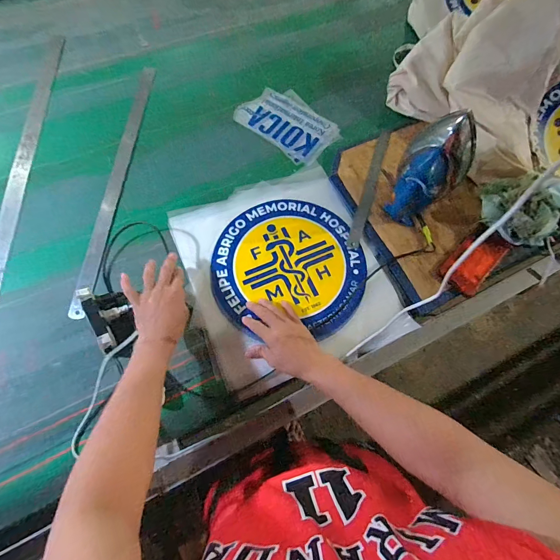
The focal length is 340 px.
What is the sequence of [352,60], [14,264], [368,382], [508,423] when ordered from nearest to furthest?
[368,382]
[14,264]
[352,60]
[508,423]

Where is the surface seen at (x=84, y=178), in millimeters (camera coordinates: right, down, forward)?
(-406, -211, 706)

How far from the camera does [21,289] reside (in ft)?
2.022

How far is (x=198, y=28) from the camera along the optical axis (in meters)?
0.877

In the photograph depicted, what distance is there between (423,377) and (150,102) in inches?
57.55

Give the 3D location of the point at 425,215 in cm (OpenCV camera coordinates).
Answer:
(30.2, -13.3, 69.4)

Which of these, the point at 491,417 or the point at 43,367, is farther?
the point at 491,417

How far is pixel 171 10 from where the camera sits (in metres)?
0.902

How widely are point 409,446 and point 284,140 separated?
0.649 meters

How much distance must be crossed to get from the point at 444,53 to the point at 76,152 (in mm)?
837

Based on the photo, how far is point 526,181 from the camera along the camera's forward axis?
24.79 inches

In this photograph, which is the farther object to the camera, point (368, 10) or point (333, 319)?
point (368, 10)

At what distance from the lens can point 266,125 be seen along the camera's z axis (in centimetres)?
78.2

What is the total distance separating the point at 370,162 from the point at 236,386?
0.541 meters

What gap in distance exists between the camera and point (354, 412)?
0.472 meters

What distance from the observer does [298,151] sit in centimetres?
75.9

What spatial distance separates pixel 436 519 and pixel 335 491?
0.413 feet

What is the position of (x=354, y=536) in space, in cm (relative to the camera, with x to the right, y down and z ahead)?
(6.9, 23.7, 31.2)

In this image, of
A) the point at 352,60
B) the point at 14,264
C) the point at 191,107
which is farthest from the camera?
the point at 352,60

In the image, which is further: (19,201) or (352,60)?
(352,60)

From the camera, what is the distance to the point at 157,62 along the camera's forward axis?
83.0cm

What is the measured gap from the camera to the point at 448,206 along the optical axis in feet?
2.302

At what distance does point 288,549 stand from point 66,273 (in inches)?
23.12
